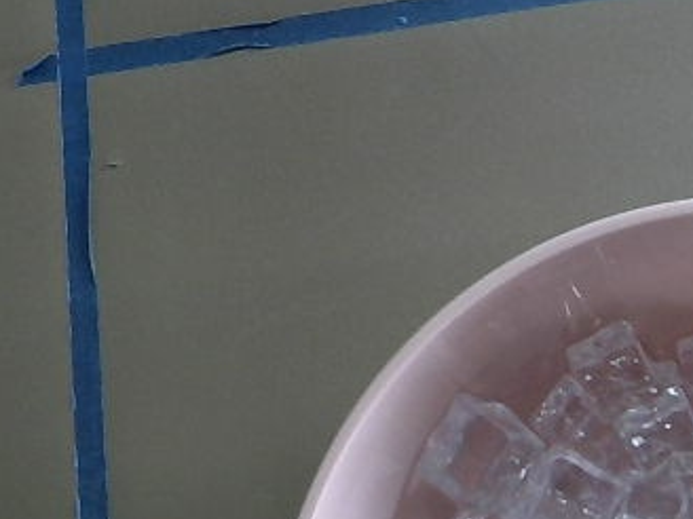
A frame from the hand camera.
Query: I need the width of the ice near (478, 452). Use cm. Roughly is fine.
Result: approximately 3 centimetres
Query: Where along the depth axis is the ice near (478, 452), counting from the camera in cm? Roughly is fine.
Result: approximately 26 centimetres
